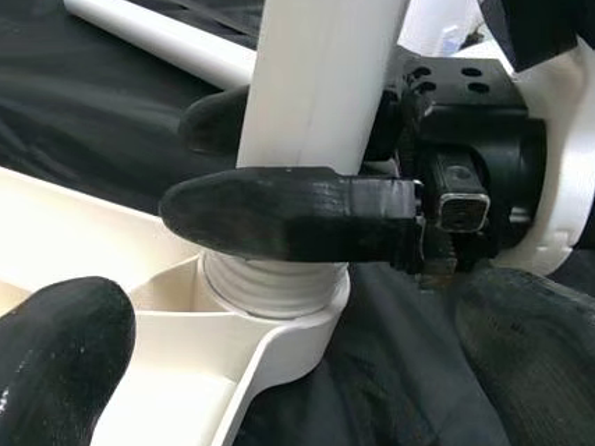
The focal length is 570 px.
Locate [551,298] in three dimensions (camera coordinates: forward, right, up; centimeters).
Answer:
(8.2, 3.6, -1.1)

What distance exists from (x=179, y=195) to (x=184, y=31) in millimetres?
257

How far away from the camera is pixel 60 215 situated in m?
0.23

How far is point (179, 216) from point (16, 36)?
31.3 centimetres

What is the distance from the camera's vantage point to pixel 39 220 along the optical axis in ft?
0.73

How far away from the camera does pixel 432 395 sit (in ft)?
0.76

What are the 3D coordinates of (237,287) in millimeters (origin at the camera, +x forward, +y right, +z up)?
(192, -21, -22)

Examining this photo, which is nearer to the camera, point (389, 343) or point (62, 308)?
point (62, 308)

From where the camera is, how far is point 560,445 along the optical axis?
7.3 cm

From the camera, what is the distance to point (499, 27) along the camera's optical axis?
0.15 m

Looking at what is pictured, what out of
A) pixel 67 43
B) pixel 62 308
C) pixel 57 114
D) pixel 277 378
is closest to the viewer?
pixel 62 308

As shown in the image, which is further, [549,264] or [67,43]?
[67,43]

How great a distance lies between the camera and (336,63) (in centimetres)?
15.8

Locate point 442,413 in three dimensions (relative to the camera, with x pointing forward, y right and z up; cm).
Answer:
(22.5, 5.7, -7.6)

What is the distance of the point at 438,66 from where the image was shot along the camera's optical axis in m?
0.18

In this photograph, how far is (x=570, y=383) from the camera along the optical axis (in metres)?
0.07

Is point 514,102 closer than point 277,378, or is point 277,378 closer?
point 514,102

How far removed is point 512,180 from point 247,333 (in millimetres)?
97

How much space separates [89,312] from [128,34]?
1.261 ft

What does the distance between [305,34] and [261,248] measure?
6.1 cm

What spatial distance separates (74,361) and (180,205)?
0.360ft

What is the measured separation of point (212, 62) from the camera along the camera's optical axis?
38.5 cm

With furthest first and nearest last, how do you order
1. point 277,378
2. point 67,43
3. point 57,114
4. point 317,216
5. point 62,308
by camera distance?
point 67,43, point 57,114, point 277,378, point 317,216, point 62,308
